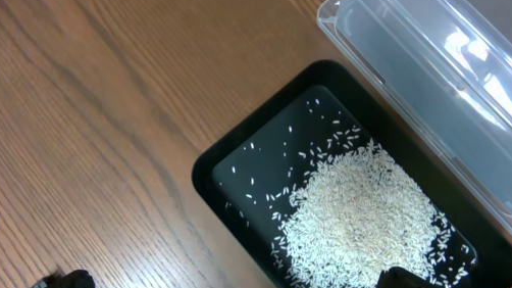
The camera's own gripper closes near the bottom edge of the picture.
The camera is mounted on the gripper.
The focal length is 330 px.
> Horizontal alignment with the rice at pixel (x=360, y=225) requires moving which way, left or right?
Right.
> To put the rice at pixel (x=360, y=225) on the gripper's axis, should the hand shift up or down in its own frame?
Down.
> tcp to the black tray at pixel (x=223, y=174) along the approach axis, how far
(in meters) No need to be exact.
0.24 meters.
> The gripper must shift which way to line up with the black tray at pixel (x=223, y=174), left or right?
Left.
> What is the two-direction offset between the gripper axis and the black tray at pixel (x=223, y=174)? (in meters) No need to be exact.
Left 0.01 meters and down 0.09 meters.
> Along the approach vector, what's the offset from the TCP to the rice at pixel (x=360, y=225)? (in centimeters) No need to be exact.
21 centimeters.
